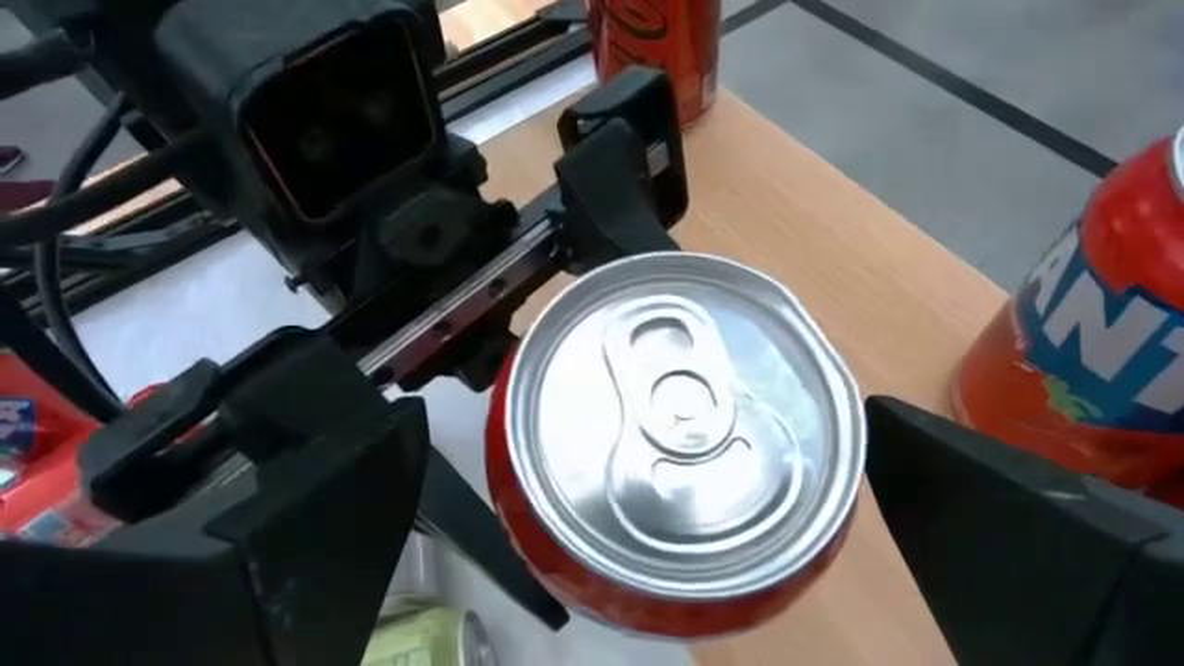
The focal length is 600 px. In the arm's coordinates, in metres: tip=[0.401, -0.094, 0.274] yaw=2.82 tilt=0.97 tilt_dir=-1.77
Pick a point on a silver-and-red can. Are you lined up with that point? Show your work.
Silver-and-red can: pixel (676, 441)
Where the gripper would land if lowered straight down: (648, 434)
Offset right in the image ≈ 0.005 m
Offset up in the image ≈ -0.009 m
Image right, in the arm's axes = (cos(yaw), sin(yaw)) = (cos(2.82), sin(2.82)) = (-0.949, 0.316)
Image up, in the arm's axes = (-sin(yaw), cos(yaw)) = (-0.316, -0.949)
Move = offset right · image right + offset up · image up = 0.005 · (-0.949, 0.316) + (-0.009) · (-0.316, -0.949) = (-0.002, 0.010) m
Target = tip + move = (0.401, -0.094) + (-0.002, 0.010) = (0.399, -0.084) m
Length of the move = √((-0.002)² + 0.010²) = 0.010 m
Lined up (within 0.02 m)? 0.010 < 0.02, so yes
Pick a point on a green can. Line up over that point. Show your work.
Green can: pixel (437, 637)
Where the gripper would land if lowered straight down: (648, 434)
Offset right in the image ≈ -0.126 m
Offset up in the image ≈ -0.004 m
Image right, in the arm's axes = (cos(yaw), sin(yaw)) = (cos(2.82), sin(2.82)) = (-0.949, 0.316)
Image up, in the arm's axes = (-sin(yaw), cos(yaw)) = (-0.316, -0.949)
Move = offset right · image right + offset up · image up = -0.126 · (-0.949, 0.316) + (-0.004) · (-0.316, -0.949) = (0.121, -0.036) m
Target = tip + move = (0.401, -0.094) + (0.121, -0.036) = (0.522, -0.130) m
Length of the move = √(0.121² + (-0.036)²) = 0.126 m
Lined up already (within 0.02 m)? 0.126 ≥ 0.02, so no
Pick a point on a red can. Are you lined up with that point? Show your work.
Red can: pixel (659, 34)
Where the gripper would land if lowered straight down: (648, 434)
Offset right in the image ≈ 0.011 m
Offset up in the image ≈ 0.223 m
Image right, in the arm's axes = (cos(yaw), sin(yaw)) = (cos(2.82), sin(2.82)) = (-0.949, 0.316)
Image up, in the arm's axes = (-sin(yaw), cos(yaw)) = (-0.316, -0.949)
Move = offset right · image right + offset up · image up = 0.011 · (-0.949, 0.316) + 0.223 · (-0.316, -0.949) = (-0.081, -0.208) m
Target = tip + move = (0.401, -0.094) + (-0.081, -0.208) = (0.320, -0.302) m
Length of the move = √((-0.081)² + (-0.208)²) = 0.223 m
Lined up (within 0.02 m)? 0.223 ≥ 0.02, so no
